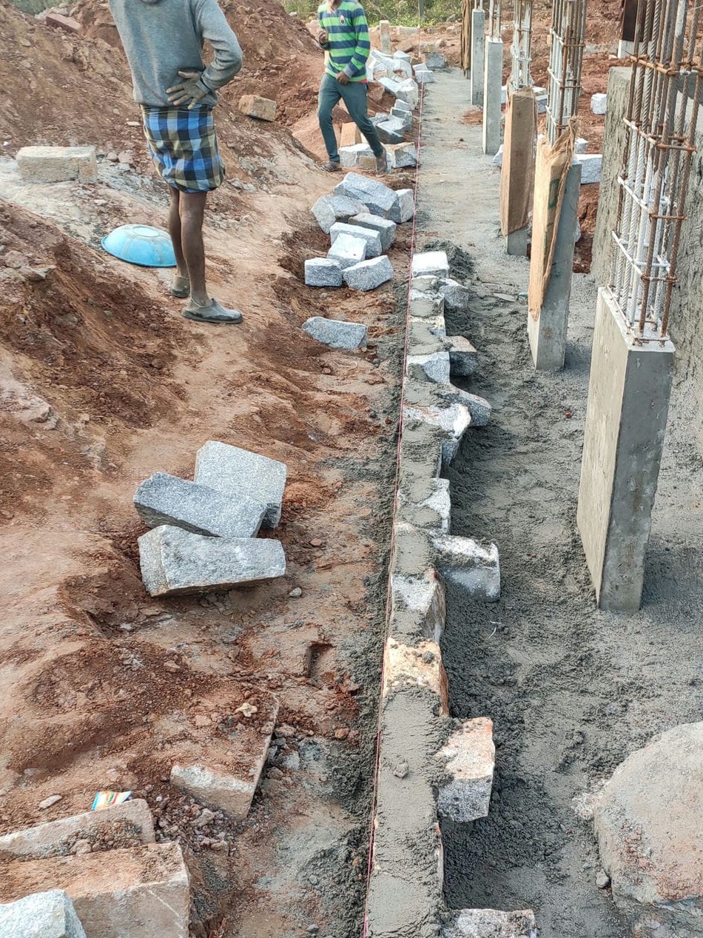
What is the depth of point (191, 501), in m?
3.071
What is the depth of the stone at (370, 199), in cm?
750.7
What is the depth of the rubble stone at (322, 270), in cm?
625.5
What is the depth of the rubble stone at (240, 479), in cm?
346.3
